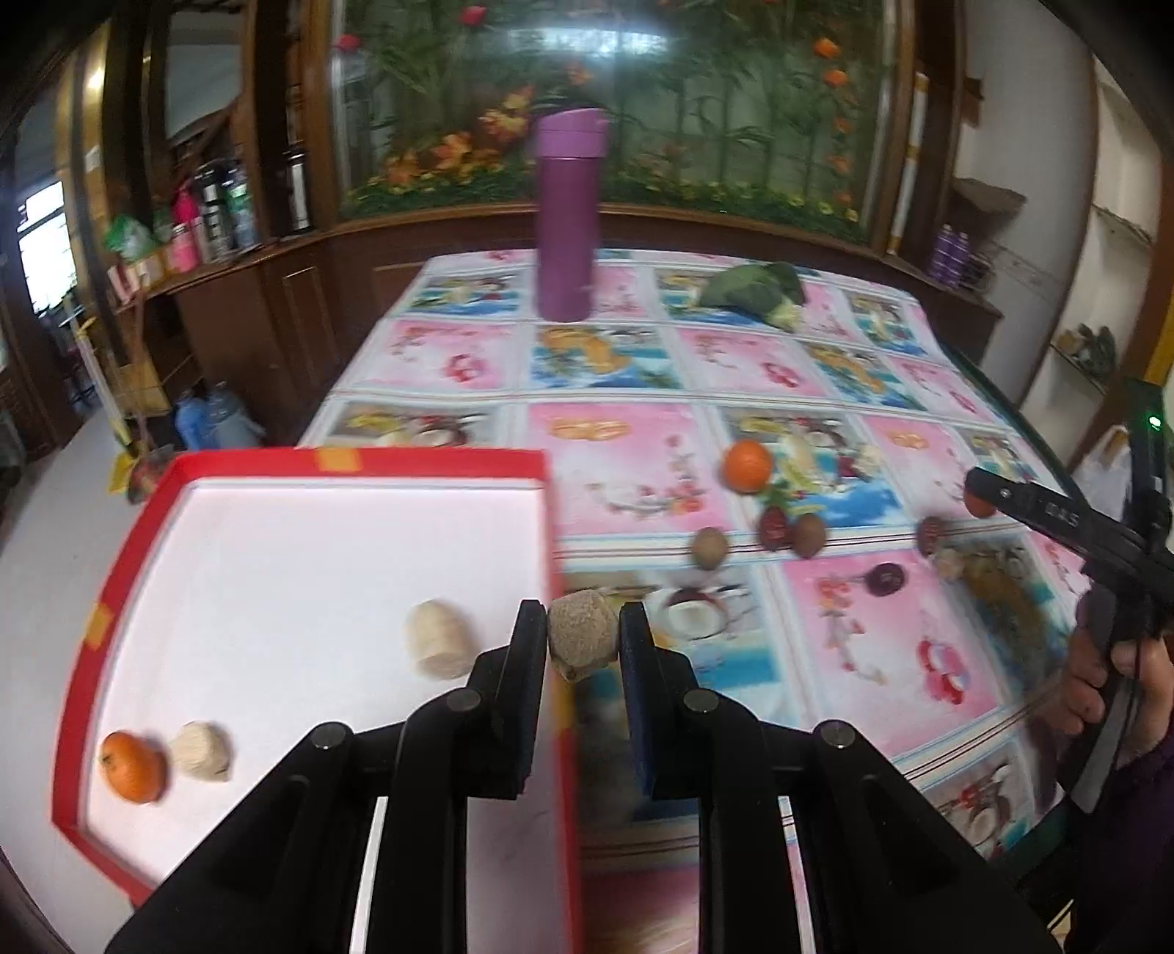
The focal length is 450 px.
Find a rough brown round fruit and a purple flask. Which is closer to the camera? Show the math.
Rough brown round fruit: at (582, 637), depth ≈ 12.3 cm
Purple flask: at (569, 213), depth ≈ 36.9 cm
Depths: 12.3 < 36.9
Closer: rough brown round fruit
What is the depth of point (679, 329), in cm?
45.0
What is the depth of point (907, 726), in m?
0.163
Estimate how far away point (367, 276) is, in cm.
118.4
